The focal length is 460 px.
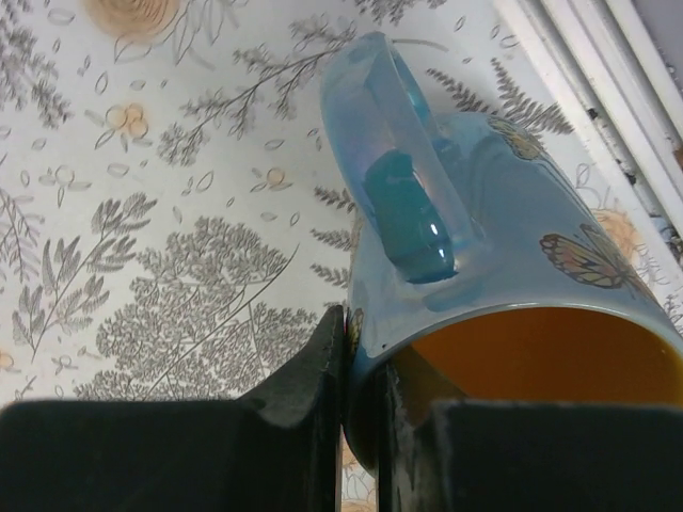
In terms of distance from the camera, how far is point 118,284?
0.229m

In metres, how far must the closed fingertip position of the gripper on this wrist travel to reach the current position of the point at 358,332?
0.038

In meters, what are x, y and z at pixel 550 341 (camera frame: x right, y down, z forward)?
(0.068, 0.028, 0.146)

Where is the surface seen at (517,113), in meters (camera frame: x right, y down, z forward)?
(0.078, -0.063, 0.202)

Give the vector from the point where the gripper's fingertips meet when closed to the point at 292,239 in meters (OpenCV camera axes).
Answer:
(-0.029, -0.028, 0.073)

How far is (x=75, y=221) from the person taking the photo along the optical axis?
0.718 feet

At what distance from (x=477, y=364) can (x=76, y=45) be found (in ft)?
0.662

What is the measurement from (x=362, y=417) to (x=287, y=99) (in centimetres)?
14.2

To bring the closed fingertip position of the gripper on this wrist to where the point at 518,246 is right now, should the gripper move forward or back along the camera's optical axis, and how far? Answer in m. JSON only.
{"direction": "back", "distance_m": 0.049}

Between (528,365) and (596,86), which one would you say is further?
(596,86)

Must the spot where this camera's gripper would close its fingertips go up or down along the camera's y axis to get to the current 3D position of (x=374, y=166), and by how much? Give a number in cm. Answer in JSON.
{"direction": "up", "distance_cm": 3.7}

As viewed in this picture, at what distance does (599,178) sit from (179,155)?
194mm

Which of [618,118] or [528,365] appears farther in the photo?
[618,118]

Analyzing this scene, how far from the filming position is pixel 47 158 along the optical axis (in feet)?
0.687

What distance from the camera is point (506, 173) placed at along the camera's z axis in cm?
12.4

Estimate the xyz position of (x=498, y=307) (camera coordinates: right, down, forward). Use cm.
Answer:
(3.1, 1.0, 8.9)

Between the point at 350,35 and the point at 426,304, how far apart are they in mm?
142

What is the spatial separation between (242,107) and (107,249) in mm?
94

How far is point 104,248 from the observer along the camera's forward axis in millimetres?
223

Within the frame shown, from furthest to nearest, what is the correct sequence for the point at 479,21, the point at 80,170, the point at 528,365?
the point at 80,170 > the point at 479,21 > the point at 528,365

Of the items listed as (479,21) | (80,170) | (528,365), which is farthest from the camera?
(80,170)

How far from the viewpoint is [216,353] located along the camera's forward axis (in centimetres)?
24.2

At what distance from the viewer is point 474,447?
0.032 metres

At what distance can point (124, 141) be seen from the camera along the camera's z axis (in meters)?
0.207

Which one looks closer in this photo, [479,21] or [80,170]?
[479,21]

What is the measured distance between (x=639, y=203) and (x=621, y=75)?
66 millimetres

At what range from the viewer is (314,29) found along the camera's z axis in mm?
192
